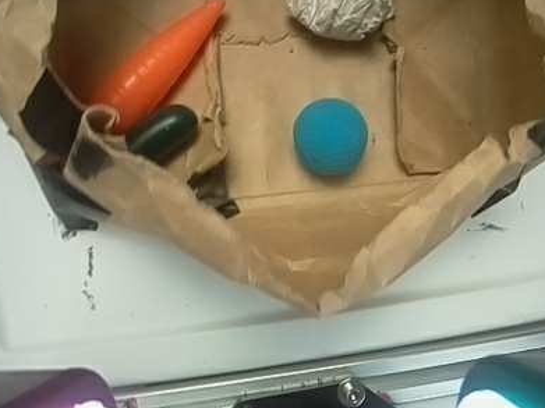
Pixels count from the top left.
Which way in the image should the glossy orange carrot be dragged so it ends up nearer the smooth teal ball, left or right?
Right.
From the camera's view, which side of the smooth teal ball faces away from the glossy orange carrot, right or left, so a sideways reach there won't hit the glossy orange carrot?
Right.
